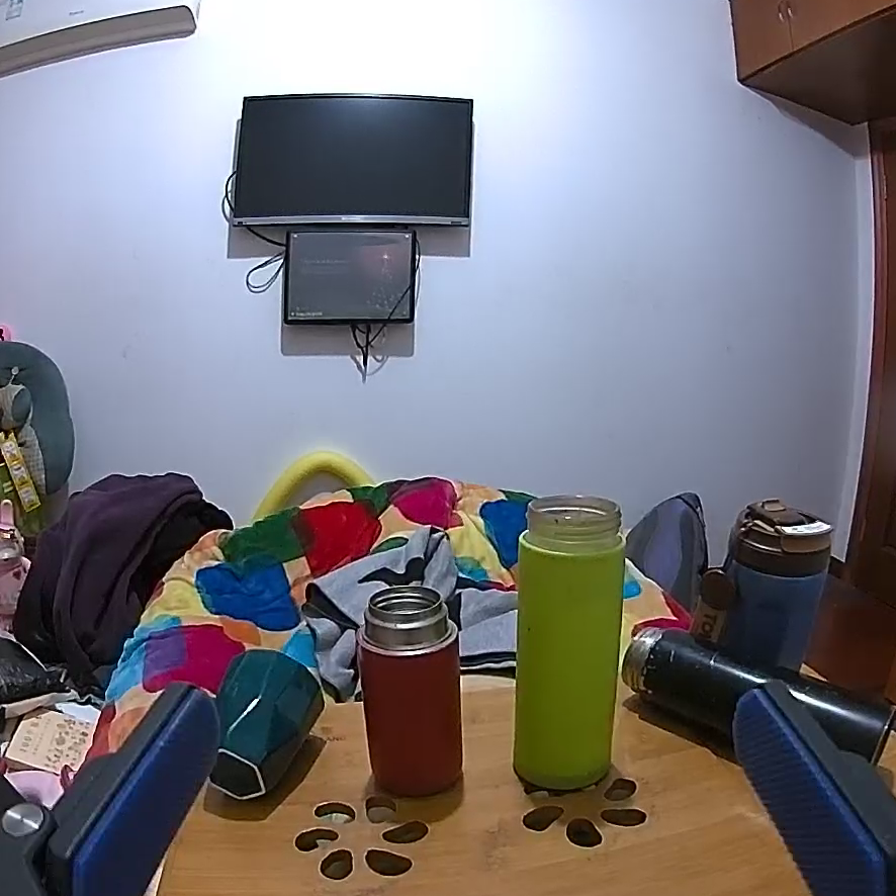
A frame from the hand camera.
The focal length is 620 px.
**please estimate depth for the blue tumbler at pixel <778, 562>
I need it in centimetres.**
I'd say 41.1 cm.

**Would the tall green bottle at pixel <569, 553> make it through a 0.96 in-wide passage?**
no

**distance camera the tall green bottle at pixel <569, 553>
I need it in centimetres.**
It's roughly 33.8 cm from the lens.

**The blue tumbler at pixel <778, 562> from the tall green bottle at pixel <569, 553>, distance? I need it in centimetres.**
I get 18.2 cm.

